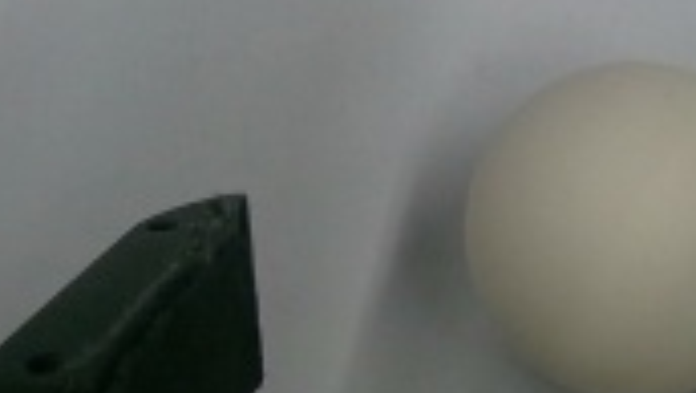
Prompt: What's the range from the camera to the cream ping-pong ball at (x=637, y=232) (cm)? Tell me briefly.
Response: Looks like 8.7 cm.

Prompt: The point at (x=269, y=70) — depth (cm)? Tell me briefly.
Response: 14.1 cm from the camera.

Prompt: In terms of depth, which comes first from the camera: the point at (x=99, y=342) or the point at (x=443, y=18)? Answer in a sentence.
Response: Pretty sure it's the point at (x=99, y=342).

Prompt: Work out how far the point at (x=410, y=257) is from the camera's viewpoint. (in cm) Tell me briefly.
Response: Looks like 13.2 cm.

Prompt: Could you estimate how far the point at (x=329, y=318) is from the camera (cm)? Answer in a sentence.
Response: It's about 13.4 cm away.

